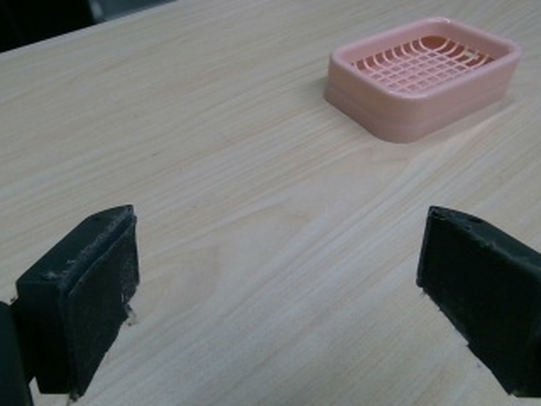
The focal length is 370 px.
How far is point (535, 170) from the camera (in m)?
0.224
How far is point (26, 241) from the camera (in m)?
0.212
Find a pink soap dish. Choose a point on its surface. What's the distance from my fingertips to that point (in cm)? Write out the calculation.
Where the fingertips would meet: at (278, 227), depth ≈ 11.4 cm
Pink soap dish: at (416, 75), depth ≈ 27.7 cm
Forward = object depth - fingertip depth = 27.7 - 11.4 = 16.3 cm
Right of the fingertips ≈ 11.9 cm
Down from the fingertips ≈ -10.5 cm
Total distance = sqrt(forward^2 + right^2 + down^2) = sqrt(16.3^2 + 11.9^2 + (-10.5)^2) = 22.7 cm
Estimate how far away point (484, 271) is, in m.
0.077
